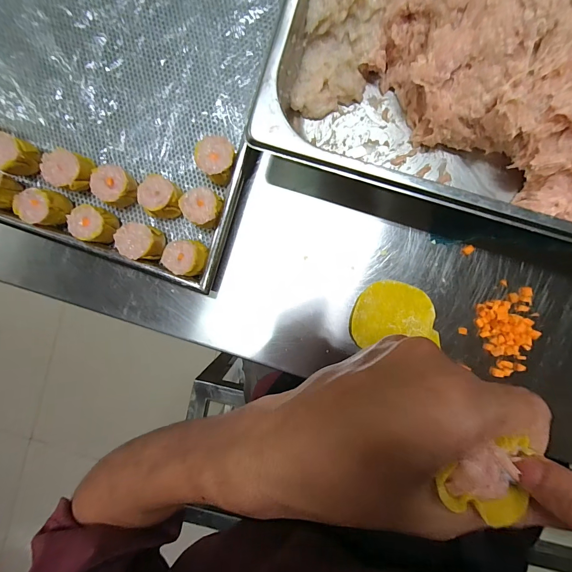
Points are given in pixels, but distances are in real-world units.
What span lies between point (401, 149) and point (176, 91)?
0.760 ft

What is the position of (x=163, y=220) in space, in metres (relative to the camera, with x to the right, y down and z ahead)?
(-0.126, -0.068, 0.328)

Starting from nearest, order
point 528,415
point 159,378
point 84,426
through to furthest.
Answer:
1. point 528,415
2. point 84,426
3. point 159,378

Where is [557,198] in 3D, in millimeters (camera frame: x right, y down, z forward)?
(233, -75, 272)

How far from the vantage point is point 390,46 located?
28.2cm

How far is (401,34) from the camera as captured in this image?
0.271 metres

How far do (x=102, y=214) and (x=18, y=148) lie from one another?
0.102 meters

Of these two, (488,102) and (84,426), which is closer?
(488,102)

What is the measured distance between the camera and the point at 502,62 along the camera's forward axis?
0.240 m

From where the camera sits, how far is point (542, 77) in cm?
23.8

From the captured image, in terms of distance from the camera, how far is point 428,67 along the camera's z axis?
0.255 metres

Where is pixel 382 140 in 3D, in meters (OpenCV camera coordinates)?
(0.094, -0.141, 0.309)

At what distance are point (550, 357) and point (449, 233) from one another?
0.159 meters

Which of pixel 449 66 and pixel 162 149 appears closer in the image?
pixel 449 66

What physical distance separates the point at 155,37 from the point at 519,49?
0.324m

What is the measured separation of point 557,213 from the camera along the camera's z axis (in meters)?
0.269

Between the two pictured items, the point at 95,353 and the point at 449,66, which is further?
the point at 95,353

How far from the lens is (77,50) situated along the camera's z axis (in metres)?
0.321

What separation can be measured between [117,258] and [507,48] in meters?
0.366

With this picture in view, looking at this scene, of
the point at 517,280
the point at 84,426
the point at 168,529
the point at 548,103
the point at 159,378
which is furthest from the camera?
the point at 159,378

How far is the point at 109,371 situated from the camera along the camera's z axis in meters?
1.641

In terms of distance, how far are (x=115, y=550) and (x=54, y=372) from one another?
1.521 m

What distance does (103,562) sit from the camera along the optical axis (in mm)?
223
